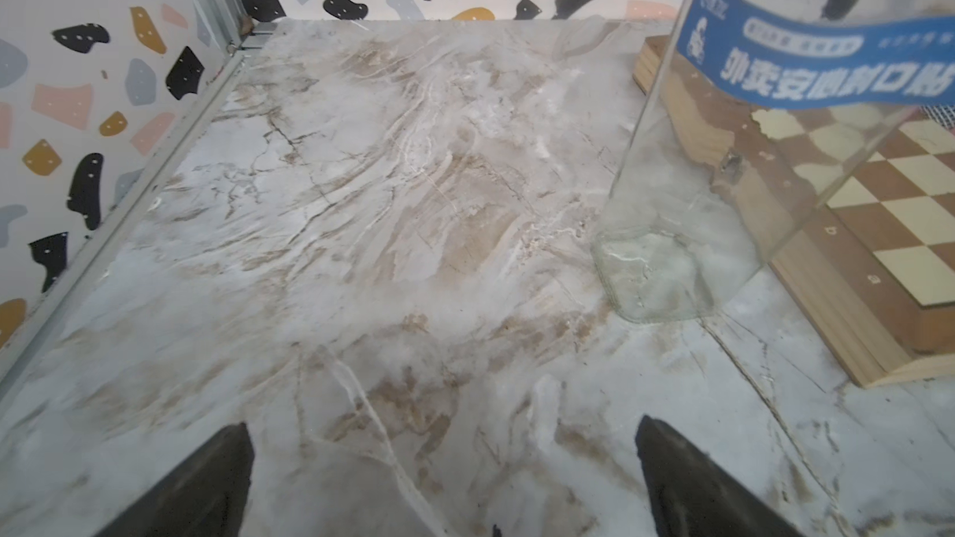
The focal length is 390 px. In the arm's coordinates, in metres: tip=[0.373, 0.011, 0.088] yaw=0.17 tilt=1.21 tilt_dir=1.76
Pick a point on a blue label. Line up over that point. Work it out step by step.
Blue label: at (833, 65)
Going straight down, the gripper lands at: (451, 502)
Offset right in the image ~ 0.094 m
Offset up in the image ~ 0.062 m
Image right, in the arm's axes = (cos(yaw), sin(yaw)) = (cos(0.17), sin(0.17)) = (0.986, 0.169)
Image up, in the arm's axes = (-sin(yaw), cos(yaw)) = (-0.169, 0.986)
Move = offset right * image right + offset up * image up = 0.094 * (0.986, 0.169) + 0.062 * (-0.169, 0.986) = (0.082, 0.077) m
New position = tip + move = (0.373, 0.011) + (0.082, 0.077) = (0.455, 0.088) m
Distance to move = sqrt(0.082**2 + 0.077**2) = 0.112 m
Lined up before moving (within 0.02 m)? 0.112 >= 0.02, so no
